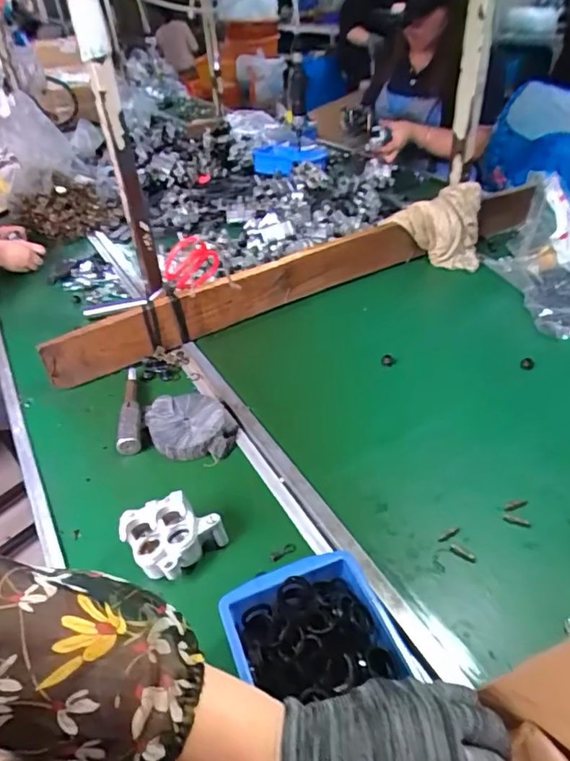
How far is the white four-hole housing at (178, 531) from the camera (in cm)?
57.5
